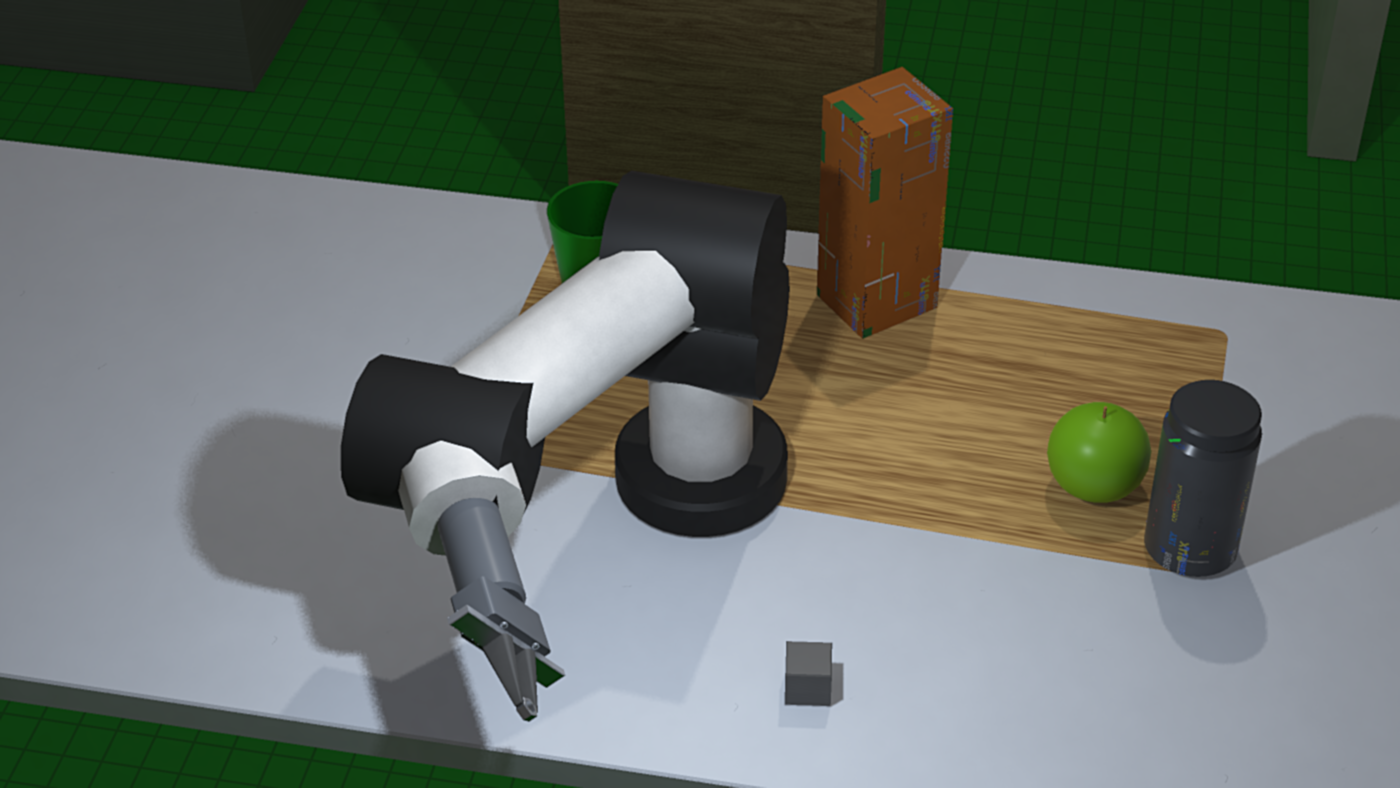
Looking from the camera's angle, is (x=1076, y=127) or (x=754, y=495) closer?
(x=754, y=495)

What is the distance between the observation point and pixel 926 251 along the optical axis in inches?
77.25

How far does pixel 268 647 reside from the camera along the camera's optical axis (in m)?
1.731

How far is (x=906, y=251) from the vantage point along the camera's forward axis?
6.392 feet

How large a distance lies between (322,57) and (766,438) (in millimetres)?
2319

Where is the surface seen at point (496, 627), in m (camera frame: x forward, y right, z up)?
(1.481, -0.127, -0.145)

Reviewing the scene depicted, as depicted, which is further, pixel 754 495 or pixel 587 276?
pixel 754 495

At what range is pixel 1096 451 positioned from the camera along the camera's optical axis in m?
1.789

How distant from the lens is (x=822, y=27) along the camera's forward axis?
10.910 ft

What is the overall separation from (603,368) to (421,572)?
261mm

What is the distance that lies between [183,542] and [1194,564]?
0.762 m

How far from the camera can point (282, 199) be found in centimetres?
213.5

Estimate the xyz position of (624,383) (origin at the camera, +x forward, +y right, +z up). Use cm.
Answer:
(194.5, -6.2, 0.9)

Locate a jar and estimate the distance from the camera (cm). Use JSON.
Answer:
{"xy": [1203, 478], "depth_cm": 170.4}

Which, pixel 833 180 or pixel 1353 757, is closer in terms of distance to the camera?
pixel 1353 757

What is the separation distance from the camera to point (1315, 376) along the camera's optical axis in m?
1.946

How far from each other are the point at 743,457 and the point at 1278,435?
1.427ft

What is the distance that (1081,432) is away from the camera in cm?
179.7

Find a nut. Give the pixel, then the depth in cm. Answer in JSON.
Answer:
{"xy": [527, 710], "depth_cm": 145.9}
